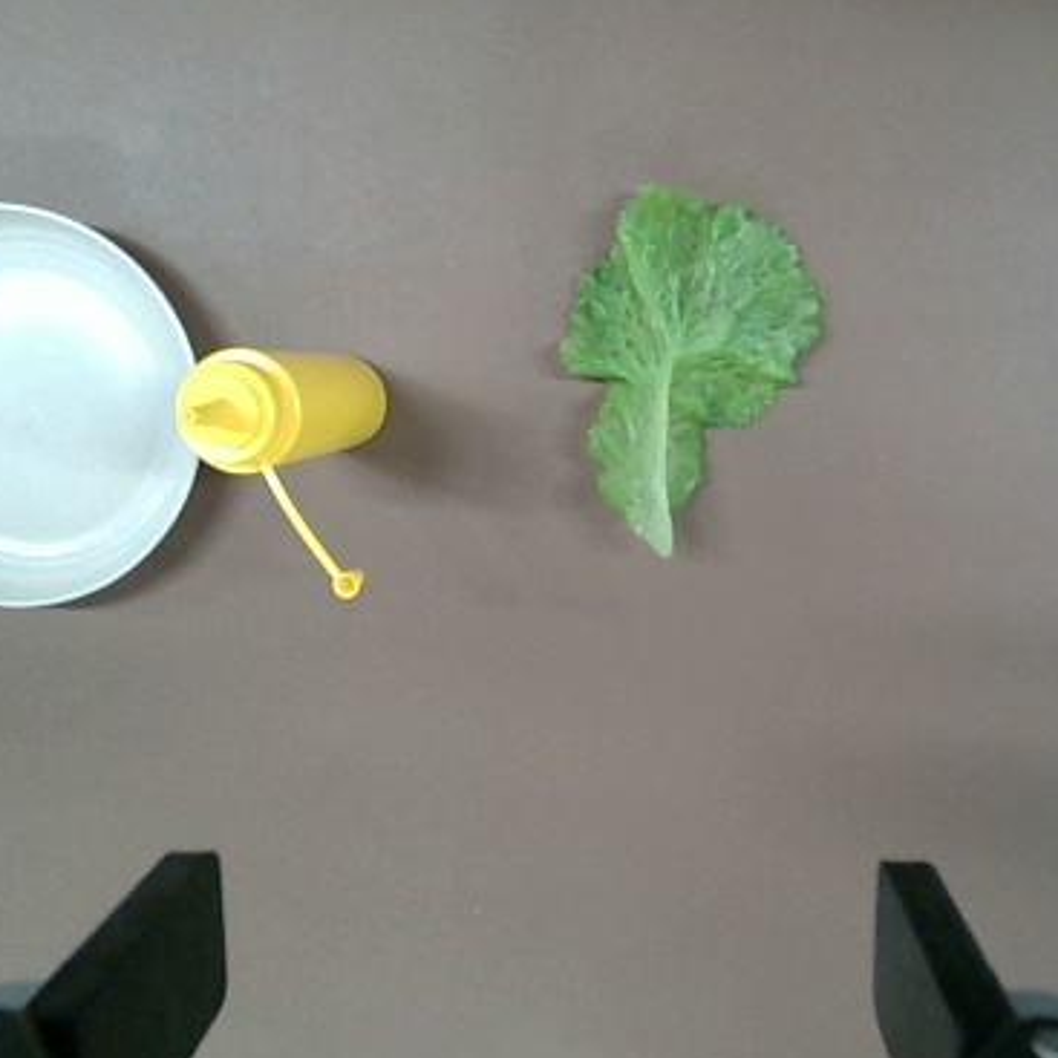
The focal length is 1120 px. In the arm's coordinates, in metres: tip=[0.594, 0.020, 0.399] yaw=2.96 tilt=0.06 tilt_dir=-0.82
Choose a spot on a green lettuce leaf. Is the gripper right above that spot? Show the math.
Green lettuce leaf: at (699, 315)
Spot straight below the gripper: (639, 539)
Offset right in the image ≈ 0.029 m
Offset up in the image ≈ 0.107 m
Image right, in the arm's axes = (cos(yaw), sin(yaw)) = (cos(2.96), sin(2.96)) = (-0.984, 0.181)
Image up, in the arm's axes = (-sin(yaw), cos(yaw)) = (-0.181, -0.984)
Move = offset right × image right + offset up × image up = 0.029 × (-0.984, 0.181) + 0.107 × (-0.181, -0.984) = (-0.048, -0.100) m
New position = tip + move = (0.594, 0.020) + (-0.048, -0.100) = (0.546, -0.080) m
Distance to move = √((-0.048)² + (-0.100)²) = 0.111 m
Lined up (within 0.02 m)? 0.111 ≥ 0.02, so no
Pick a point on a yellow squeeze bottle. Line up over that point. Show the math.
Yellow squeeze bottle: at (258, 410)
Spot straight below the gripper: (639, 539)
Offset right in the image ≈ -0.137 m
Offset up in the image ≈ 0.066 m
Image right, in the arm's axes = (cos(yaw), sin(yaw)) = (cos(2.96), sin(2.96)) = (-0.984, 0.181)
Image up, in the arm's axes = (-sin(yaw), cos(yaw)) = (-0.181, -0.984)
Move = offset right × image right + offset up × image up = -0.137 × (-0.984, 0.181) + 0.066 × (-0.181, -0.984) = (0.123, -0.090) m
New position = tip + move = (0.594, 0.020) + (0.123, -0.090) = (0.717, -0.070) m
Distance to move = √(0.123² + (-0.090)²) = 0.152 m
Lined up before the move (within 0.02 m)? 0.152 ≥ 0.02, so no
